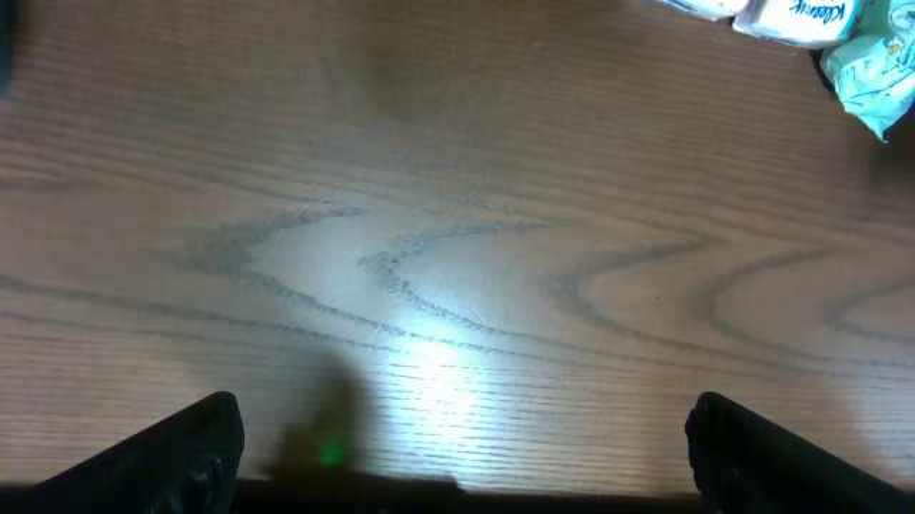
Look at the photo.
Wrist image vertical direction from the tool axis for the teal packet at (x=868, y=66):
Up.
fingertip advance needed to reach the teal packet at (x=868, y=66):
19.6 cm.
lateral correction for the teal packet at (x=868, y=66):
Right by 21.9 cm.
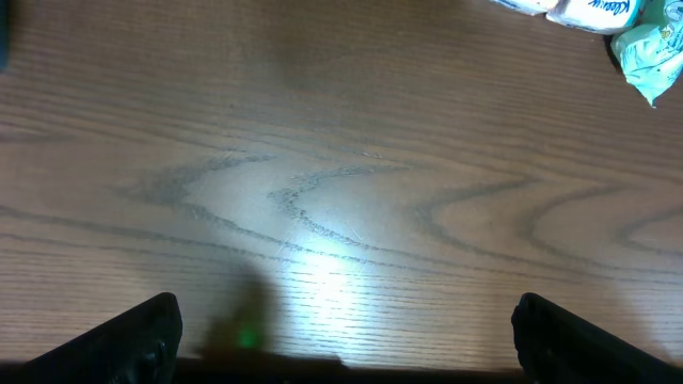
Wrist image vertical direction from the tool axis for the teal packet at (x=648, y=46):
Up.
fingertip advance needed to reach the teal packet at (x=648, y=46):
19.6 cm.
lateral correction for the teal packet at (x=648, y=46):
Right by 21.8 cm.
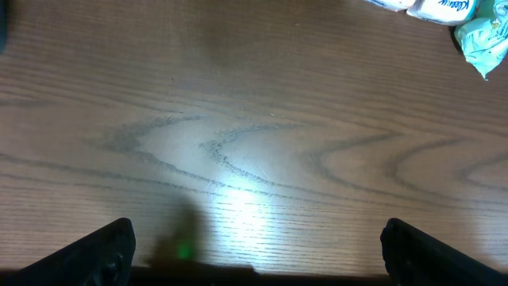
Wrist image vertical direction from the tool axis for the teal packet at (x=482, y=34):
Up.
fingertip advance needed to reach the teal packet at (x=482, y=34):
19.7 cm.
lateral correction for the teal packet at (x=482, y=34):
Right by 21.9 cm.
